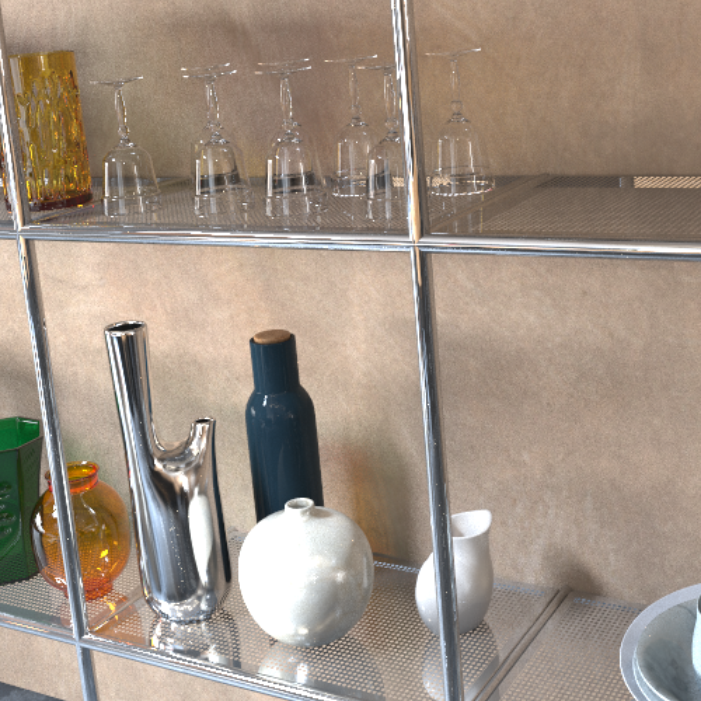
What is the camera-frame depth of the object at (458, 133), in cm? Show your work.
Opposite edges: (449, 52), (463, 196)
True size across the line of sight ≈ 17.6 cm
Apparent size = sqrt((463 - 449)^2 + (196 - 52)^2) = 145 px
Focal length ≈ 1240 px
Distance = focal length * true size / apparent size = 1240 * 17.6 / 145 = 150.5 cm
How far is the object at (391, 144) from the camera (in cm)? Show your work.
Opposite edges: (380, 65), (387, 227)
True size across the line of sight ≈ 18.1 cm
Apparent size = sqrt((387 - 380)^2 + (227 - 65)^2) = 162 px
Distance = focal length * true size / apparent size = 1240 * 18.1 / 162 = 138.5 cm
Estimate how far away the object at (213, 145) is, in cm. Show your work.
Opposite edges: (207, 67), (221, 191)
True size across the line of sight ≈ 17.2 cm
Apparent size = sqrt((221 - 207)^2 + (191 - 67)^2) = 125 px
Distance = focal length * true size / apparent size = 1240 * 17.2 / 125 = 170.6 cm
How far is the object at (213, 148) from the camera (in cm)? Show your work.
Opposite edges: (211, 66), (225, 223)
True size across the line of sight ≈ 19.5 cm
Apparent size = sqrt((225 - 211)^2 + (223 - 66)^2) = 158 px
Distance = focal length * true size / apparent size = 1240 * 19.5 / 158 = 153.0 cm
